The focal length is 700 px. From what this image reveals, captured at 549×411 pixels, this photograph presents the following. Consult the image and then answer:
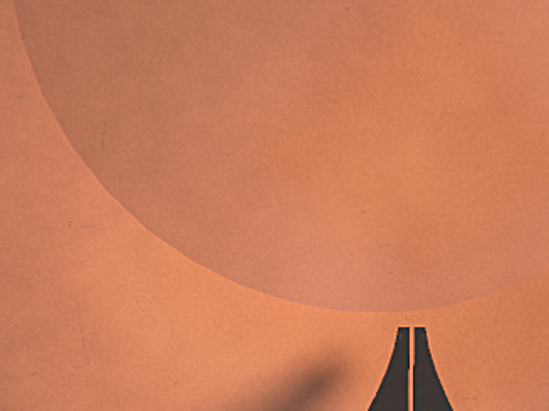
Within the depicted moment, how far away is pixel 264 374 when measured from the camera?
0.165m

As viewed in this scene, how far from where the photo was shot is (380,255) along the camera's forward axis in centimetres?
15.2

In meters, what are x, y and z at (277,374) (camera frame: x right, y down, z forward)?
(0.002, 0.039, 0.165)

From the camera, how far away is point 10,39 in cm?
14.6

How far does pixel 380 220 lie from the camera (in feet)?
0.486

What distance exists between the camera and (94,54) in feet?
0.473

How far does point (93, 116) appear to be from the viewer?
15.0 cm

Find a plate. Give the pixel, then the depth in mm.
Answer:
(388, 71), 133 mm

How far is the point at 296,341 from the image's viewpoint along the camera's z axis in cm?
16.3

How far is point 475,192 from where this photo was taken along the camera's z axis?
14.1 centimetres
